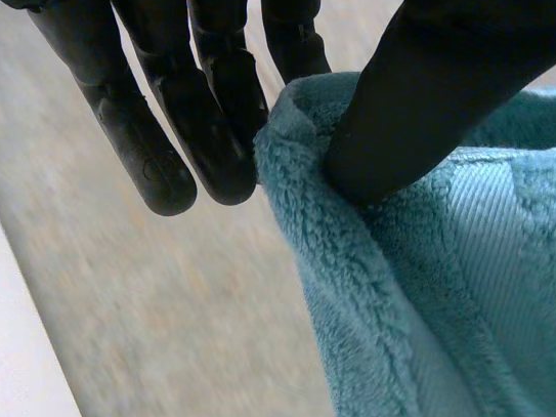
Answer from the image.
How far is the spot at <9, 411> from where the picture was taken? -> 52.7 centimeters
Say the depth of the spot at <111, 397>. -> 67.8 centimeters
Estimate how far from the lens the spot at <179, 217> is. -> 74.1 centimeters
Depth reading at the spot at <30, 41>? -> 77.6 centimeters
